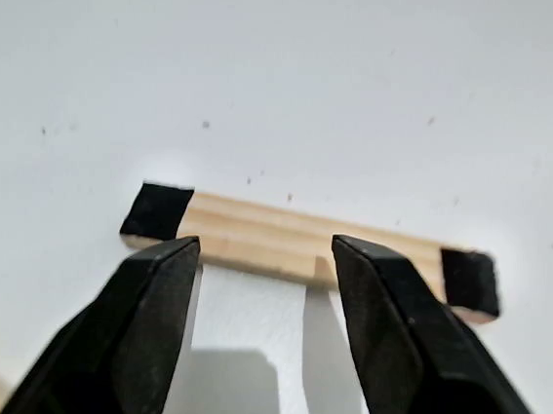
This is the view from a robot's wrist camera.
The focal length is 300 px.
Camera distance of the short crossbar at pixel 286,232 (inches)? Number only.
Answer: 4.6
From the camera's point of view, is point 413,298 more than 2 in away? Return a boolean.
Answer: true
Work out how far point 289,237 is from the camera's viewpoint. Answer in inches. Number only.
Answer: 4.6
Along the viewing direction, how far away is point 465,255 (inches)? Number only.
Answer: 4.6
